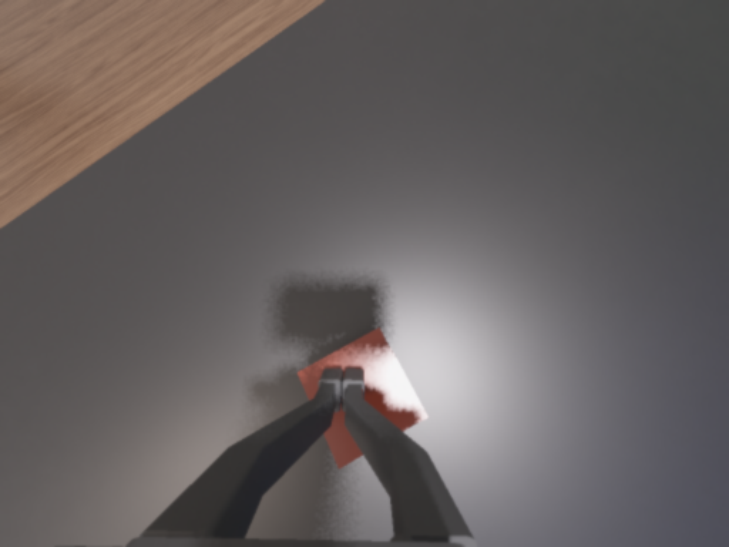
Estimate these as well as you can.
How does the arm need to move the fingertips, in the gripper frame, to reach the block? right: 18 millimetres, down: 6 millimetres and forward: 3 millimetres
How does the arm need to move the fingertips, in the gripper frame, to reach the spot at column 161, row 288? left: 154 millimetres, up: 42 millimetres and forward: 80 millimetres
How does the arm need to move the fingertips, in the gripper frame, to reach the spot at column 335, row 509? left: 8 millimetres, down: 96 millimetres and forward: 32 millimetres
